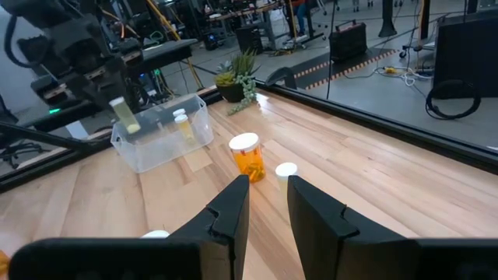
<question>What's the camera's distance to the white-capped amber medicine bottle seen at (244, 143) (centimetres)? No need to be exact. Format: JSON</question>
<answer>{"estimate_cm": 37}</answer>
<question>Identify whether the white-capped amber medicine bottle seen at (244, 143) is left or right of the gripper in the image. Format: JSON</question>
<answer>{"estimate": "left"}</answer>
